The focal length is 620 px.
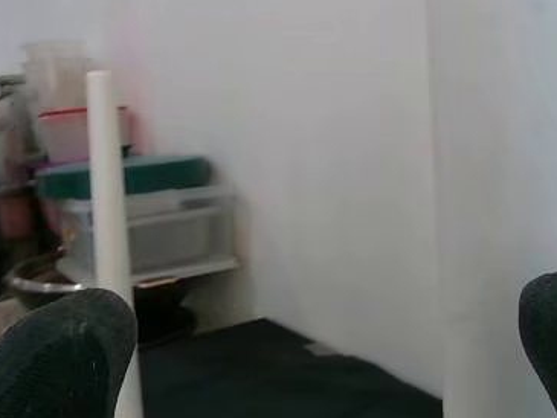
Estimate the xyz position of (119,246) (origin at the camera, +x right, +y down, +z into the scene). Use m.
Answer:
(-0.154, 0.037, 0.616)

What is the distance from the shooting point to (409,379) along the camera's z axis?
0.862m

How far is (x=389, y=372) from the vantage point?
2.912ft

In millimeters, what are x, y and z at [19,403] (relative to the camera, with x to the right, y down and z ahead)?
(-28, 21, 69)

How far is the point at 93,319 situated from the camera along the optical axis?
0.286 ft

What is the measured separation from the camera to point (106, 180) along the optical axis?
60.2 centimetres

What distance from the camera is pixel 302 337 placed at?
3.309ft

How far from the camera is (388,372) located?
88.8 centimetres

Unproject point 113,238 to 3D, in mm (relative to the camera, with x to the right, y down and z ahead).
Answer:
(-159, 29, 612)

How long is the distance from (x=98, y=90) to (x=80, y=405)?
0.549 metres

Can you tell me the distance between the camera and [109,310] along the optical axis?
0.094 m

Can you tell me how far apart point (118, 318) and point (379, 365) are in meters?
0.853

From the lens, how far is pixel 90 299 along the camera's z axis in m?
0.094

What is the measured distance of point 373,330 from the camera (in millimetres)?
902
